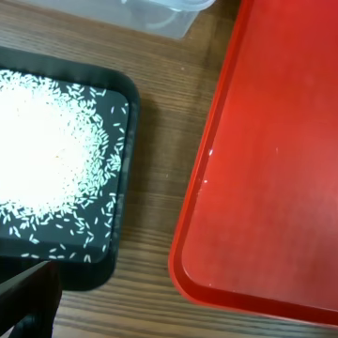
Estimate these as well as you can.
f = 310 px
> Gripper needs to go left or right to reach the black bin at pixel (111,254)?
Left.
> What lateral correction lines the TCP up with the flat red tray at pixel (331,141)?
13.6 cm right.
